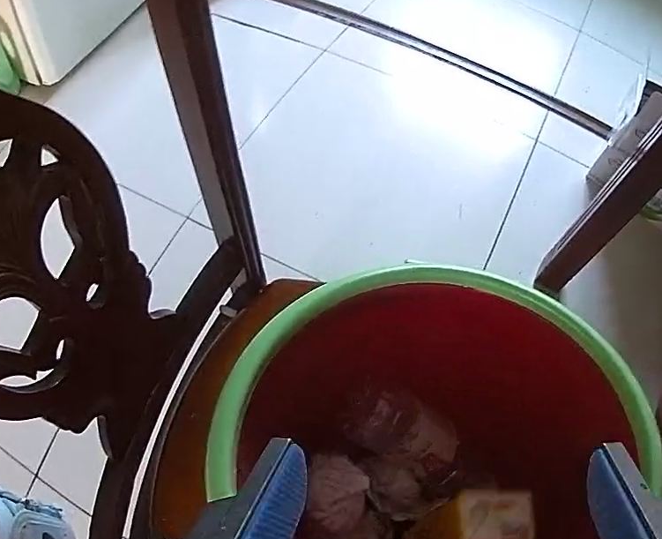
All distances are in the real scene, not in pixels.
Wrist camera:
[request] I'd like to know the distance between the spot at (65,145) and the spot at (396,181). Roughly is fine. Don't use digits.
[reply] ninety-six centimetres
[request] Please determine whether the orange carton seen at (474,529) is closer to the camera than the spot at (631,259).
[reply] yes
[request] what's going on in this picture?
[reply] a gripper is held over a round container with some crumpled stuff and a small box inside, sitting on a dark wooden chair in a room with a pale tiled floor.
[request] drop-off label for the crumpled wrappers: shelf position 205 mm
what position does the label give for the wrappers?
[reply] the label gives 205 mm.
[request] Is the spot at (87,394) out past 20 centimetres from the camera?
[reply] yes
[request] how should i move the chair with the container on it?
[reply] lift the container off first
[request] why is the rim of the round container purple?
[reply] it isn't purple, the rim is green.
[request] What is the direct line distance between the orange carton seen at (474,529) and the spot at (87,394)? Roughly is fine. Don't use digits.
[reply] twenty-nine centimetres
